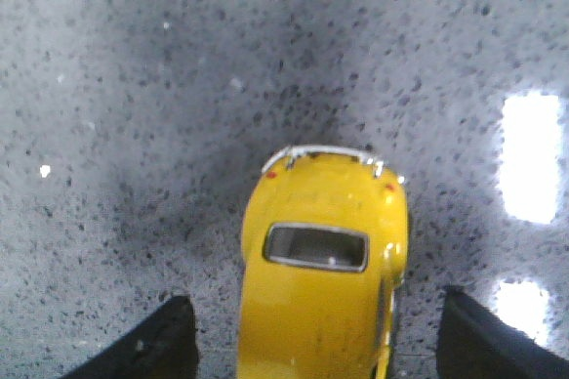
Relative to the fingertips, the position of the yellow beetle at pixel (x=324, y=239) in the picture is higher.
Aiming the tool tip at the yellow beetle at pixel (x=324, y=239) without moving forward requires 0.3 cm to the right and 2.7 cm up.
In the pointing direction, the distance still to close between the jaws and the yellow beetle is 0.6 cm.
